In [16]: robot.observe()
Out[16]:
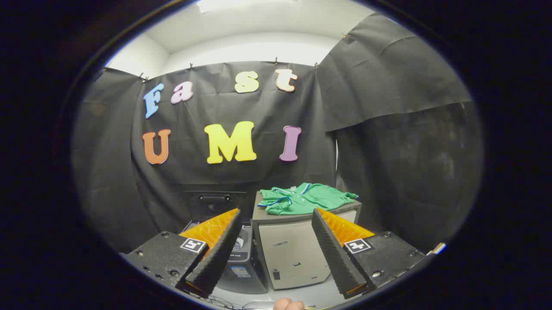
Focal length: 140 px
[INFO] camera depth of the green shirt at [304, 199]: 52.1 cm
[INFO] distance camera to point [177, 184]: 87.6 cm
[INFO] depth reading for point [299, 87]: 101.0 cm
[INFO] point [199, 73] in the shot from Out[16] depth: 84.1 cm
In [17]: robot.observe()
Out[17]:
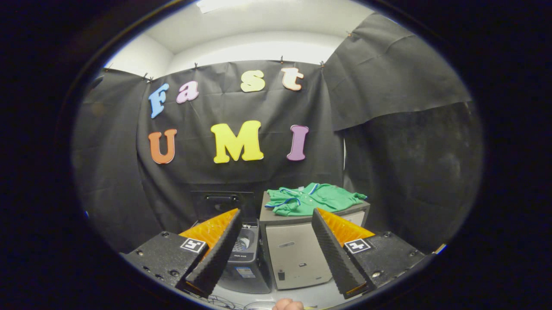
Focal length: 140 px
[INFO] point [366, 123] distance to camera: 71.5 cm
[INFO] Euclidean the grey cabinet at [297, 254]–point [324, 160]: 77.2 cm
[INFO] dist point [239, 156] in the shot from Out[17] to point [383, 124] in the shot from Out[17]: 94.1 cm
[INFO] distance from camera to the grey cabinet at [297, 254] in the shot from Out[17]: 37.9 cm
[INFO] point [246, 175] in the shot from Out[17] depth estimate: 96.6 cm
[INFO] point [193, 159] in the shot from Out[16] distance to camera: 89.6 cm
